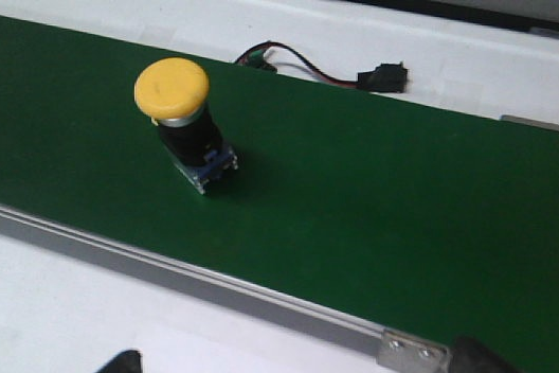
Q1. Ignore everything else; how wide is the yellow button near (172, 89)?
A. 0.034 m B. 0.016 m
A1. A

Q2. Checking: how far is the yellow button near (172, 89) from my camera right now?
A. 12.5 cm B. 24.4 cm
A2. B

